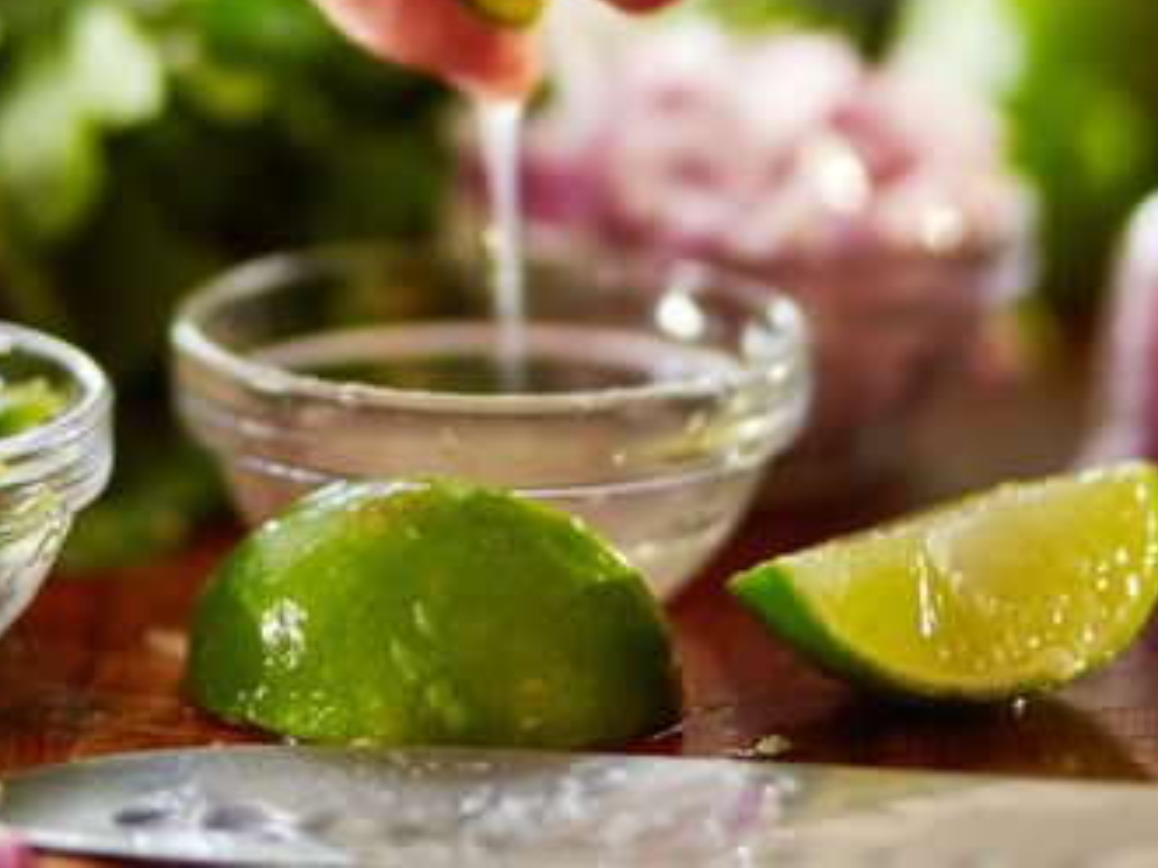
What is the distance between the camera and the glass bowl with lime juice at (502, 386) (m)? 0.565
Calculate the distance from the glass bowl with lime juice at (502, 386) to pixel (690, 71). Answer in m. 0.078
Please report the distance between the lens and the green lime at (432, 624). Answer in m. 0.472
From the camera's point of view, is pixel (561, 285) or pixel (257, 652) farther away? pixel (561, 285)
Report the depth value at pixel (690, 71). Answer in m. 0.622
